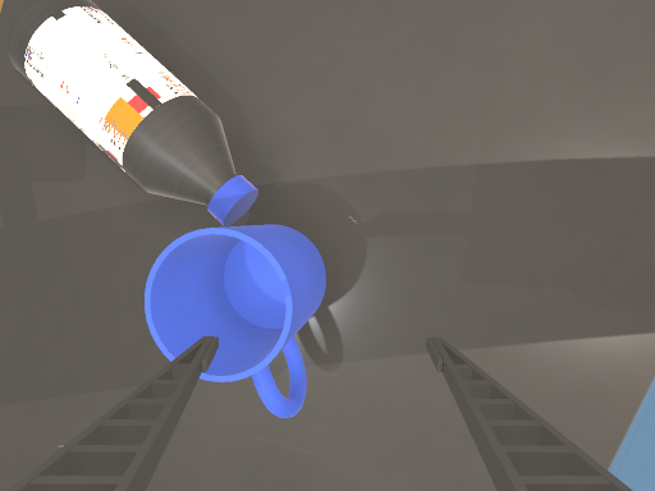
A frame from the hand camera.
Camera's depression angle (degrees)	80°
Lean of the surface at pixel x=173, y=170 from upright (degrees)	57°
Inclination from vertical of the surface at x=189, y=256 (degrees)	0°
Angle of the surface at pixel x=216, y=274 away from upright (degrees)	0°
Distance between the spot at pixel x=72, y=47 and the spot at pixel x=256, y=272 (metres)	0.168 metres
